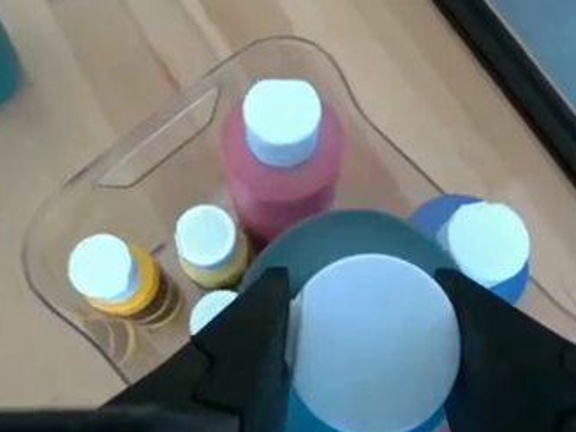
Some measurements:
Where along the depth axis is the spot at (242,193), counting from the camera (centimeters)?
~23.0 cm
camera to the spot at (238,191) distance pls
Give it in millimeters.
~231 mm
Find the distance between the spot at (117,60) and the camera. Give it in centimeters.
~39.2 cm
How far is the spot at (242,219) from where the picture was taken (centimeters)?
~27.1 cm
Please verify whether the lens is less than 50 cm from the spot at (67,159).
yes
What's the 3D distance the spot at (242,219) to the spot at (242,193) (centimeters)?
~4.2 cm
